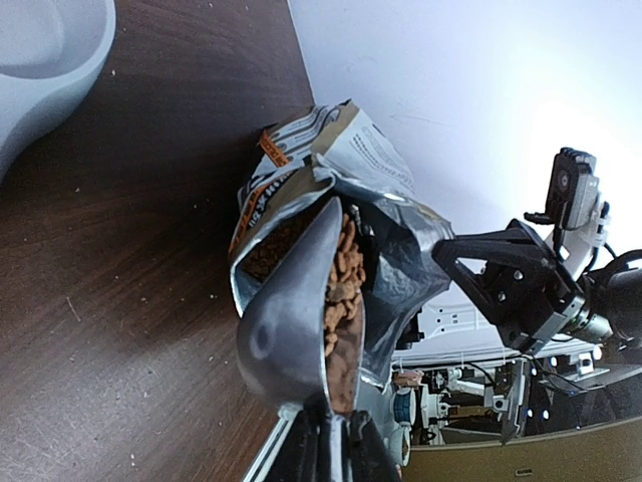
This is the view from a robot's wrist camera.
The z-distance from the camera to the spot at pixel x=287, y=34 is 0.591 m.
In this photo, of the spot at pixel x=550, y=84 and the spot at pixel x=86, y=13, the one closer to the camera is the spot at pixel x=86, y=13.
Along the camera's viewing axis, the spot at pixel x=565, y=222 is 0.197 m out.
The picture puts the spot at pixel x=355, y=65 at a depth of 0.685 m.
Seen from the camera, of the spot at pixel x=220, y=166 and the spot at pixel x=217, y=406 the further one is the spot at pixel x=220, y=166.
